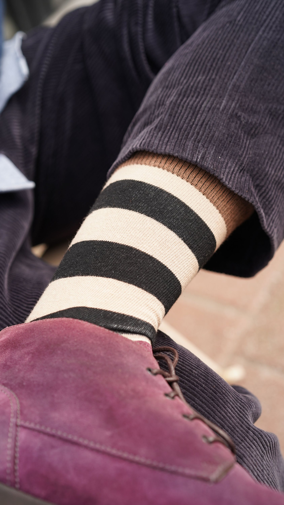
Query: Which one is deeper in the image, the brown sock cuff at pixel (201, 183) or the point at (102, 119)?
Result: point at (102, 119)
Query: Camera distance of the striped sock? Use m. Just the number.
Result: 0.432
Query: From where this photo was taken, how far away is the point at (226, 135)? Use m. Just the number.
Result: 0.453
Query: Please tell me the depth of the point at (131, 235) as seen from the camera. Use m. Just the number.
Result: 0.433
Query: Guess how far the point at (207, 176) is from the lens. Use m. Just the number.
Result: 0.453
